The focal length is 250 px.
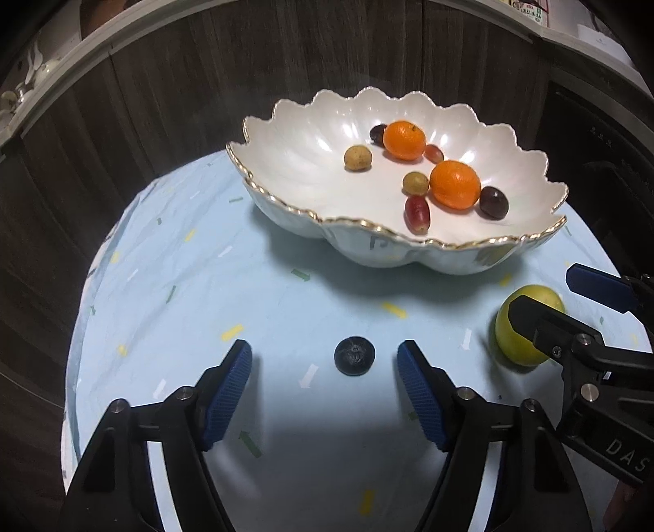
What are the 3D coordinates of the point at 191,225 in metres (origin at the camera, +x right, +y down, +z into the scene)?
(-0.125, -0.050, 0.211)

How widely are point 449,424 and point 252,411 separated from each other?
9.6cm

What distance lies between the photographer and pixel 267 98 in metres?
0.371

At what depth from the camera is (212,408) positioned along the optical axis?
0.224 feet

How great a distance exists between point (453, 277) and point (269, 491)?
171 millimetres

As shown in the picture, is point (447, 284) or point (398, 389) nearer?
point (398, 389)

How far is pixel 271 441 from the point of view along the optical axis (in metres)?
0.105

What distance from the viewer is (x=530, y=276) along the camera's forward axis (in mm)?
149

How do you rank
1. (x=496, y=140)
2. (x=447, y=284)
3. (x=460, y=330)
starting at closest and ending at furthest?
(x=460, y=330)
(x=447, y=284)
(x=496, y=140)

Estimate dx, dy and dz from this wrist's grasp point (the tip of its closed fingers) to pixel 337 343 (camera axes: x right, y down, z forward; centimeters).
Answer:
(0.8, 0.2, 0.7)

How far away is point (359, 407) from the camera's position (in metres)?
0.115

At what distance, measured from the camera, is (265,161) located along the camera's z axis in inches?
7.55

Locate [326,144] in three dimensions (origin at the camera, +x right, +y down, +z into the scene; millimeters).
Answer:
(3, -149, 252)

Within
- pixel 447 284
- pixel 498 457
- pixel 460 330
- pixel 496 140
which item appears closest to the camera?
pixel 498 457

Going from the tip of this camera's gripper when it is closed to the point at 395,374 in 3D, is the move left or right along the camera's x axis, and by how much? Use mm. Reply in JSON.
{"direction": "right", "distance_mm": 39}

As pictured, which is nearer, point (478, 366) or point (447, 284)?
point (478, 366)

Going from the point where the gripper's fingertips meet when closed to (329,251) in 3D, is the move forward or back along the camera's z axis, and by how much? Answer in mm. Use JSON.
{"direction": "forward", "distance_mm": 49}

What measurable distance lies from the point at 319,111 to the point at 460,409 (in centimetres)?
30.1

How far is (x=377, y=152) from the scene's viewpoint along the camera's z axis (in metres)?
0.254

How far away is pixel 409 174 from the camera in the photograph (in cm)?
19.3

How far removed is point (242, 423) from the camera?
111 millimetres

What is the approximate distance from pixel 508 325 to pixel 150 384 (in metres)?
0.216

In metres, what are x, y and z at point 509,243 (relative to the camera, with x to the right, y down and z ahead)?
(0.079, -0.015, 0.086)

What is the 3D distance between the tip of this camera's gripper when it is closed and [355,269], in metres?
0.059

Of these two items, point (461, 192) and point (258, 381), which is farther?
point (461, 192)

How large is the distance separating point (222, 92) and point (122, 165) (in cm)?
27.3

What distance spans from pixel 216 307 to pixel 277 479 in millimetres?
112
